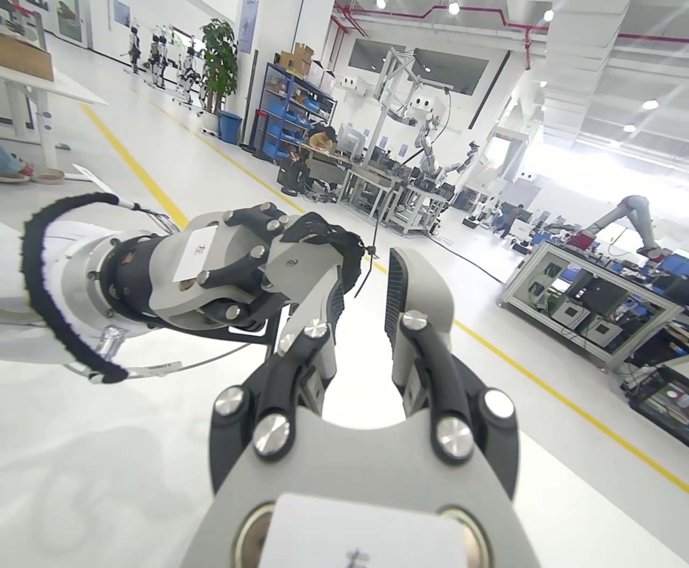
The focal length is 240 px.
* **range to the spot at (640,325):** 243 centimetres
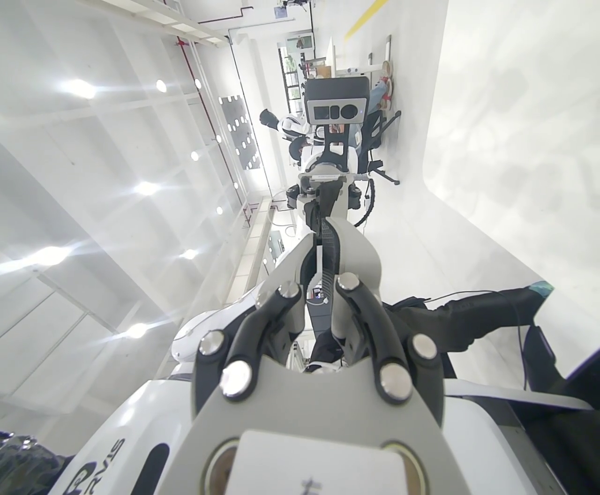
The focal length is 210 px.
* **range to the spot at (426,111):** 168 centimetres
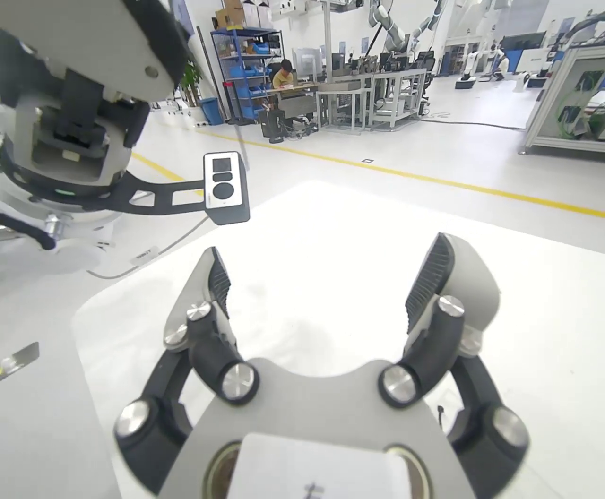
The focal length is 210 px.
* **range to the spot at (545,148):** 247 centimetres
